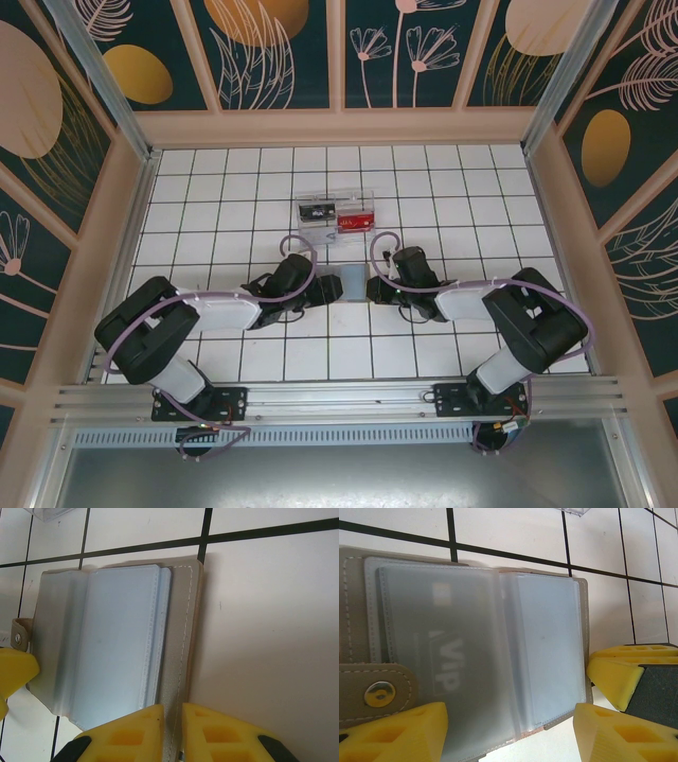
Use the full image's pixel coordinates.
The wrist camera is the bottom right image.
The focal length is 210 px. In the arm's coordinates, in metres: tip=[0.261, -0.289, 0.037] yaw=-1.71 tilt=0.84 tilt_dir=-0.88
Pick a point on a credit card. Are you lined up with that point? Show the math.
Credit card: at (439, 651)
Going straight down, the gripper lands at: (488, 705)
Gap right in the picture: about -0.026 m
Gap up in the picture: about 0.028 m
Picture right, in the arm's axes = (cos(yaw), sin(yaw)) = (cos(-1.71), sin(-1.71)) = (-0.139, -0.990)
Picture up, in the arm's axes = (-sin(yaw), cos(yaw)) = (0.990, -0.139)
Move = gap right * picture right + gap up * picture up = -0.026 * (-0.139, -0.990) + 0.028 * (0.990, -0.139) = (0.031, 0.022) m
Goal = tip + move = (0.261, -0.289) + (0.031, 0.022) = (0.292, -0.267) m
Distance to move = sqrt(0.031^2 + 0.022^2) = 0.038 m
Lined up (within 0.02 m)? 0.038 >= 0.02, so no
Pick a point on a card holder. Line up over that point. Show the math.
Card holder: at (471, 640)
Going straight down, the gripper lands at: (488, 705)
Gap right in the picture: about -0.011 m
Gap up in the picture: about 0.034 m
Picture right, in the arm's axes = (cos(yaw), sin(yaw)) = (cos(-1.71), sin(-1.71)) = (-0.139, -0.990)
Picture up, in the arm's axes = (-sin(yaw), cos(yaw)) = (0.990, -0.139)
Move = gap right * picture right + gap up * picture up = -0.011 * (-0.139, -0.990) + 0.034 * (0.990, -0.139) = (0.035, 0.006) m
Goal = tip + move = (0.261, -0.289) + (0.035, 0.006) = (0.296, -0.283) m
Distance to move = sqrt(0.035^2 + 0.006^2) = 0.036 m
Lined up to begin with (within 0.02 m)? 0.036 >= 0.02, so no
